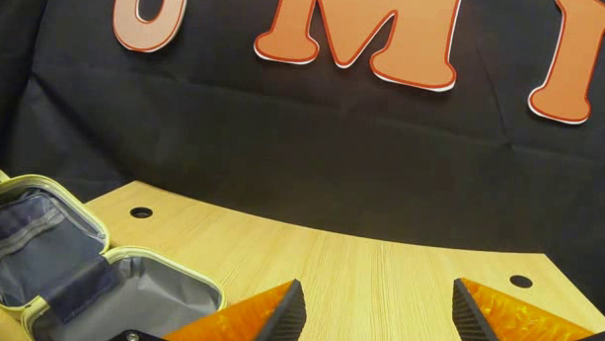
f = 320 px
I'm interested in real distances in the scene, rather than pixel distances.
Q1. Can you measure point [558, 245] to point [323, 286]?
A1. About 0.57 metres.

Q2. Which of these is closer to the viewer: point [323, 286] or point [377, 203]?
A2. Point [323, 286].

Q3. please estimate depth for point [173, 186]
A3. About 0.75 metres.

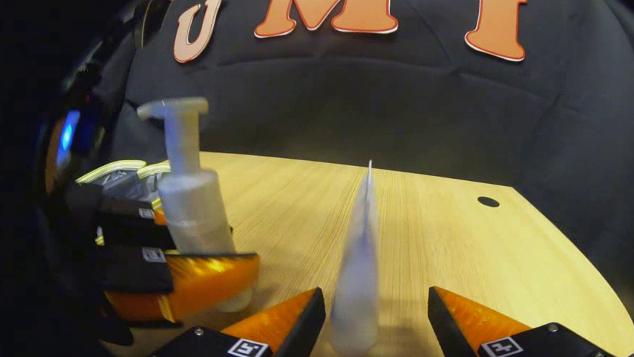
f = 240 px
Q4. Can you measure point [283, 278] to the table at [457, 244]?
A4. About 0.25 metres.

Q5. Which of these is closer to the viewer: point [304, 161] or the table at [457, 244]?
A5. The table at [457, 244].

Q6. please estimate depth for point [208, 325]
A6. About 0.17 metres.

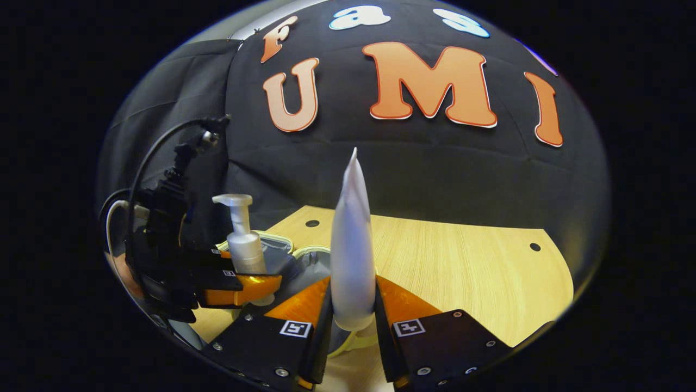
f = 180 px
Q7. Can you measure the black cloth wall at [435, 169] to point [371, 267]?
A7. About 0.46 metres.

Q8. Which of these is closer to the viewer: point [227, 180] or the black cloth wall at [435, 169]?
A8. The black cloth wall at [435, 169].

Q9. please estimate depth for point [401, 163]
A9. About 0.50 metres.

